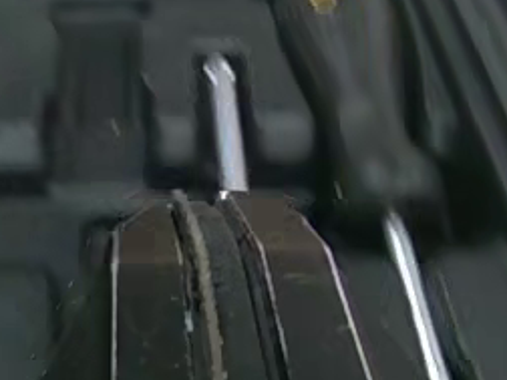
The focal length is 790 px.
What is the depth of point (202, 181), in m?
0.15
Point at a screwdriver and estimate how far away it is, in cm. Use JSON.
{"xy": [330, 3], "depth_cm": 16.9}
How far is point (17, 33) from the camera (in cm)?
17.4
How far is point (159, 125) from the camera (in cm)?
15.7
